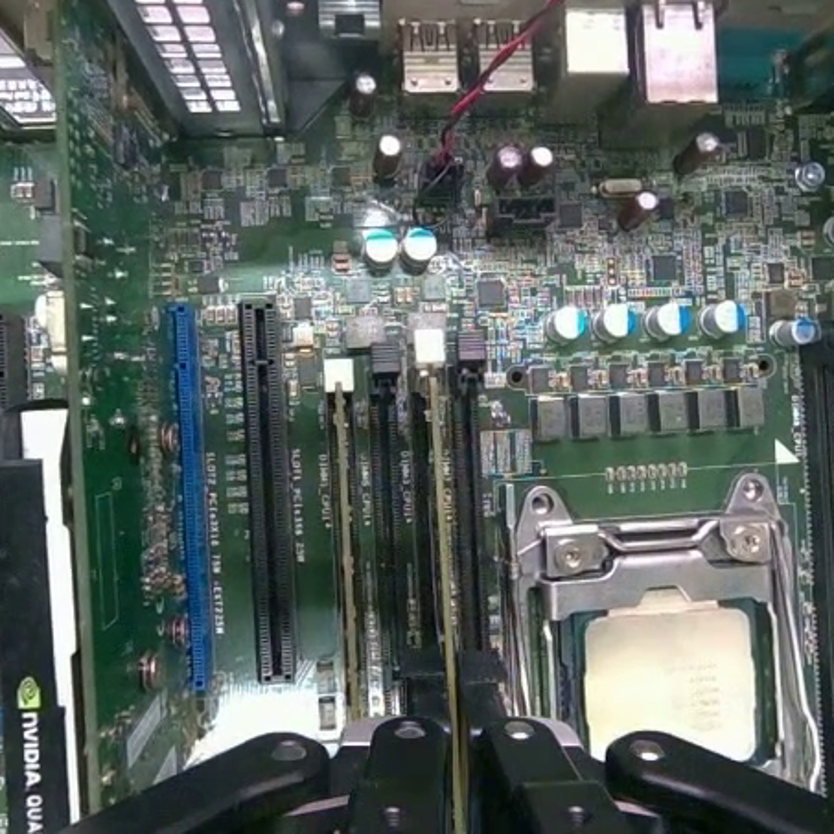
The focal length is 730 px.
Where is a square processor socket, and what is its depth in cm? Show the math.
Pixel: (654, 676)
Opposite edges: (584, 676), (755, 679)
Apparent span = √((755 - 584)² + (679 - 676)²) = 171 px
Real span ≈ 4.4 cm
Depth = focal length × real span / apparent span = 730 × 4.4 / 171 = 18.8 cm
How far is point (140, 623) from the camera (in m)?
0.131
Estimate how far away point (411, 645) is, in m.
0.176
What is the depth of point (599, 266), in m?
0.187
